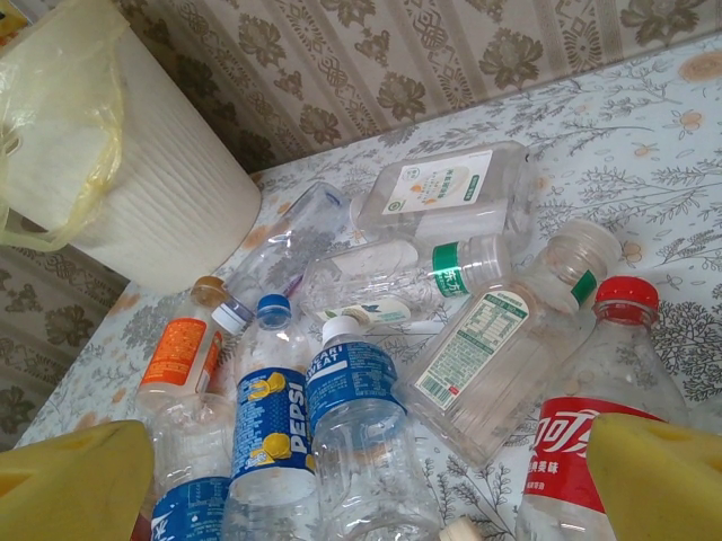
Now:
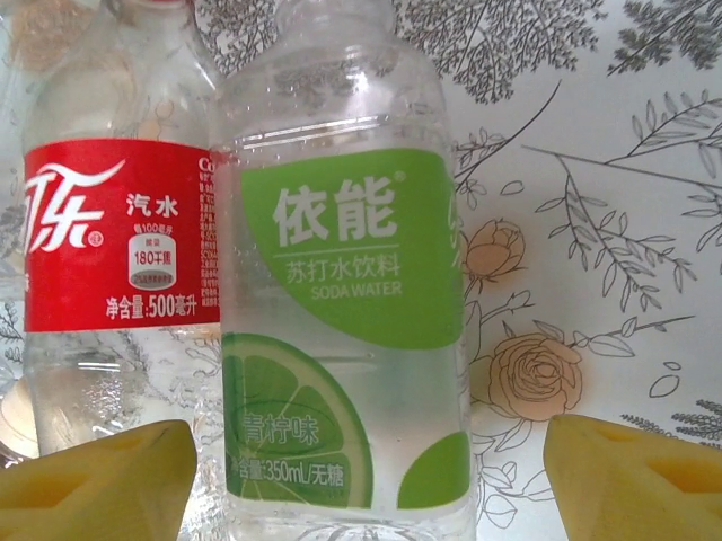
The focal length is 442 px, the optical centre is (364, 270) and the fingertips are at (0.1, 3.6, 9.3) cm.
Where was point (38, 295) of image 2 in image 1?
[566, 478]
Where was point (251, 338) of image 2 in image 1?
out of view
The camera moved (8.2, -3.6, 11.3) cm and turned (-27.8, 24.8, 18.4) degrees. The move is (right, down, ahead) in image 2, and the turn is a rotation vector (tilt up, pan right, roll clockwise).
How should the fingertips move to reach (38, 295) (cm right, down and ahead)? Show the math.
Same point in image 1: (566, 478)
Lens distortion: small
Without the rotation = (566, 478) rotated by (27.8, -24.8, -18.4) degrees = (369, 209)
Parallax in x = 369 - 38 = 331 px
Pixels from centre = 369 - 364 = 5 px
Depth = (focal length * move right - pixels from centre * move ahead) / parallax = (442 * 8.2 - 5 * 11.3) / 331 = (3624.4 - 56.5) / 331 = 3567.9 / 331 = 10.8 cm
Right of the camera = (x - centre x) * depth / focal length = (38 - 364) * 10.8 / 442 = -8.0 cm
Down from the camera = (y - centre y) * depth / focal length = (295 - 270) * 10.8 / 442 = 0.6 cm
From the fingertips = (right, down, depth) - fingertips = (-8.0, 0.6, 10.8) - (0.1, 3.6, 9.3) = (-8.1, -3.0, 1.5) cm
If I closed now, would that point be between the fingertips? no
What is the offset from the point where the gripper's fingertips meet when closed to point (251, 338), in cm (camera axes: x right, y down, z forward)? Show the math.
Same point in image 1: out of view, so can't triangulate
Depth by eye ~ 9.4 cm
Right of the camera = (x - centre x) * depth / focal length = (251 - 364) * 9.4 / 442 = -2.4 cm
Down from the camera = (y - centre y) * depth / focal length = (338 - 270) * 9.4 / 442 = 1.4 cm
From the fingertips = (right, down, depth) - fingertips = (-2.4, 1.4, 9.4) - (0.1, 3.6, 9.3) = (-2.5, -2.2, 0.1) cm
If I closed now, would that point be between the fingertips? no
